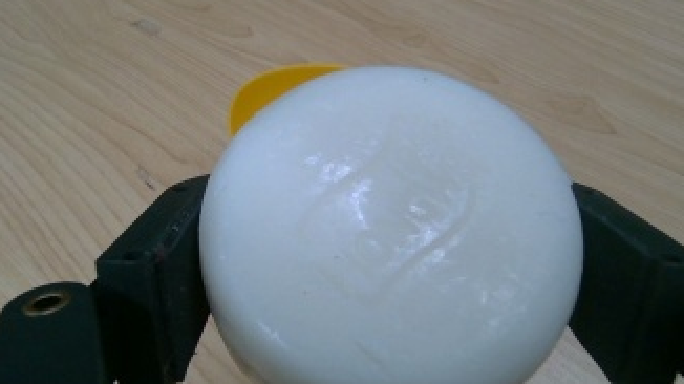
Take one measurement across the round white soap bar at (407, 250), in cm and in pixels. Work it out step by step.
Real size ≈ 6.4 cm
Edges: (202, 250), (580, 250)
Size in pixels = 580 - 202 = 378 px
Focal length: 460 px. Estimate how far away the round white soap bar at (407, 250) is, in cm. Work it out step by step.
Distance from the camera = focal length * real size / size in pixels = 460 * 6.4 / 378 = 7.8 cm
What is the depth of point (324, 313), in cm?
6.8
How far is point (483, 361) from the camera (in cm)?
6.7
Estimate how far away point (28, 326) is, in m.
0.06
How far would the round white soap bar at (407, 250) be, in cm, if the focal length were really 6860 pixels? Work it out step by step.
Distance from the camera = focal length * real size / size in pixels = 6860 * 6.4 / 378 = 116.1 cm
